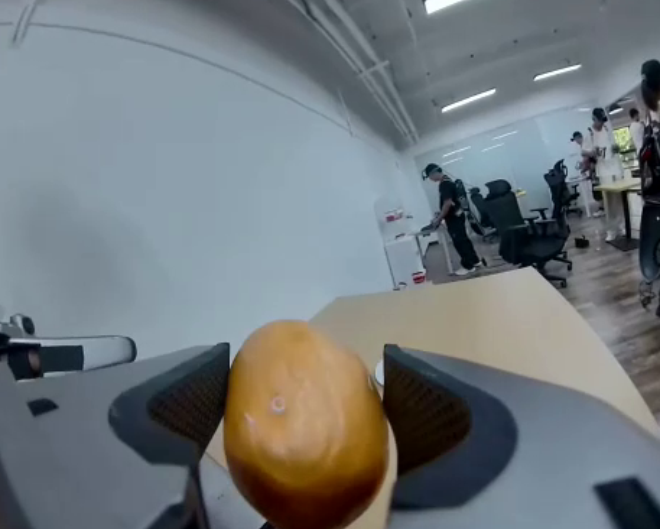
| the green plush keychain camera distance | Not in view |
| distance camera to the orange food | 68mm |
